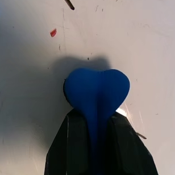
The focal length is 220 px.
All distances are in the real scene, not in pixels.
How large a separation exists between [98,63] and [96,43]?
0.041ft

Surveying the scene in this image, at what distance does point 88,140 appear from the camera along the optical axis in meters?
0.10

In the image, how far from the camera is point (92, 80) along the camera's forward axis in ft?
0.39

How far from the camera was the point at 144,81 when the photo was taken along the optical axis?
163 millimetres

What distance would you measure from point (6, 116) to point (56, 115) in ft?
0.10

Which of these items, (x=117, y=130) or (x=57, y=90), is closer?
(x=117, y=130)

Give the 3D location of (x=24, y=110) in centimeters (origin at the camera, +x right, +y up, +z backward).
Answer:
(-3.9, -1.4, -13.4)

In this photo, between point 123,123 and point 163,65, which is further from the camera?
point 163,65

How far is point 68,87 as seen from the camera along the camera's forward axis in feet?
0.37

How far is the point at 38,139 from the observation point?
142 mm

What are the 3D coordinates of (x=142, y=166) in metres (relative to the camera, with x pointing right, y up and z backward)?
(0.020, -0.029, -0.081)

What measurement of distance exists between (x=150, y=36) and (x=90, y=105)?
0.07 m

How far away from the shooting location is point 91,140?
0.356ft

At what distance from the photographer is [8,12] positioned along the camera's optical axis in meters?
0.12

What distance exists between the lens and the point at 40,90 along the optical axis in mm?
134

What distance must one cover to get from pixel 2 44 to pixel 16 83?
0.02m

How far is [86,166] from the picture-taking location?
0.08 m

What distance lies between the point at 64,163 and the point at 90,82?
1.94 inches

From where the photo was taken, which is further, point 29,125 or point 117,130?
point 29,125

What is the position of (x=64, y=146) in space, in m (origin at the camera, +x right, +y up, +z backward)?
(-0.009, -0.024, -0.088)

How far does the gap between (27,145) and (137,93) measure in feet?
0.28
